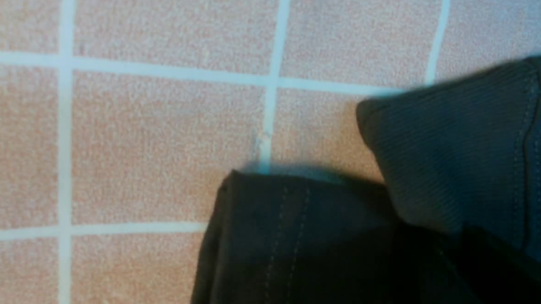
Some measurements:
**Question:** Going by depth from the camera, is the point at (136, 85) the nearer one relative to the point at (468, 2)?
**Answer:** yes

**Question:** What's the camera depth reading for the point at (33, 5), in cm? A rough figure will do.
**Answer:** 9 cm

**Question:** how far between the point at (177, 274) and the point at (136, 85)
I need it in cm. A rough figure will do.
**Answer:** 5 cm

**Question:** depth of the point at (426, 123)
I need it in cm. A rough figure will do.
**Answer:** 11 cm

